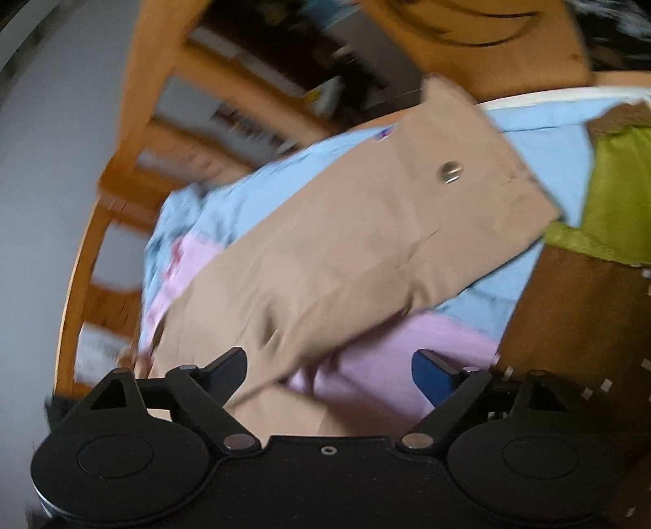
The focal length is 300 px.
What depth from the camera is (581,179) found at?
0.376ft

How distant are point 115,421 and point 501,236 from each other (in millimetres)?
171

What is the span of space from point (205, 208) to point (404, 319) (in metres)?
0.49

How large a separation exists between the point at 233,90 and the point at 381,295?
228 mm

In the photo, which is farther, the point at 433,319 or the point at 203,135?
the point at 203,135

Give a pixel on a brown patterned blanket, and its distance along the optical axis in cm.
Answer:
(570,326), 9.2 cm

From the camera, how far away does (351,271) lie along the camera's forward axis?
0.627 ft

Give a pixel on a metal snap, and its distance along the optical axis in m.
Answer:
[448,172], 0.175 m

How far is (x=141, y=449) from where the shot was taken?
0.05m

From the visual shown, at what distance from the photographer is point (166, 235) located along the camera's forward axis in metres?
0.57

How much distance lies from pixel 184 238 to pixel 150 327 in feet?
0.70

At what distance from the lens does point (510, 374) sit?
0.355ft

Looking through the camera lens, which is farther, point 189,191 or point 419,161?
point 189,191

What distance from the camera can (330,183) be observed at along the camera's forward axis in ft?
0.86

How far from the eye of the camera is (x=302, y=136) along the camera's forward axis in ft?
1.05

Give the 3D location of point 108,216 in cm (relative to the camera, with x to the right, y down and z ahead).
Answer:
(-51.5, -14.6, 56.5)

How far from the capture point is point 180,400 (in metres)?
0.07

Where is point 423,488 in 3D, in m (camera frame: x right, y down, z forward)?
(0.016, 0.036, 0.042)

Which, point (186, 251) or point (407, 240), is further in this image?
point (186, 251)
